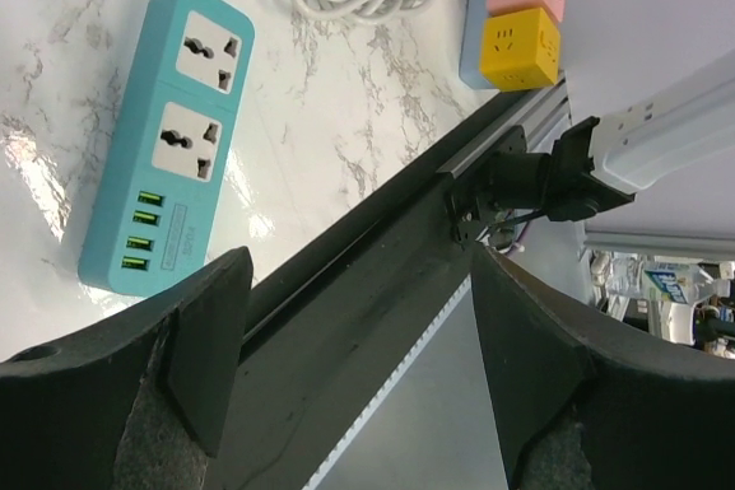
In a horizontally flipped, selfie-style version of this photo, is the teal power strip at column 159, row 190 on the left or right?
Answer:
right
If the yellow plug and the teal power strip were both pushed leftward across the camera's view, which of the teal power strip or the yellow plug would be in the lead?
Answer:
the teal power strip
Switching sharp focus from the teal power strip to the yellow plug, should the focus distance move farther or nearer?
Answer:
farther
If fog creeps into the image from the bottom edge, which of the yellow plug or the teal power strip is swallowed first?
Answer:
the teal power strip
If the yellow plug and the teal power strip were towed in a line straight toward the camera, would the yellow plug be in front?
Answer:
no
